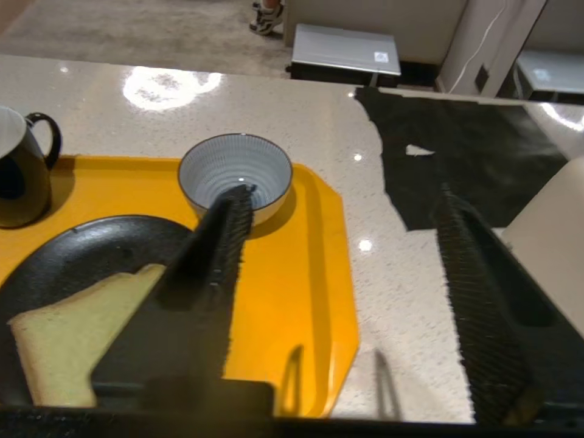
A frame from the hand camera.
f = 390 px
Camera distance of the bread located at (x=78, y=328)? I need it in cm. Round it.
33 centimeters
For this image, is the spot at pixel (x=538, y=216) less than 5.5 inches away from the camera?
No
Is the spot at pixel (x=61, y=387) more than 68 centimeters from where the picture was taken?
No
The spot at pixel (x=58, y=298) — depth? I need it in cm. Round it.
36 centimeters
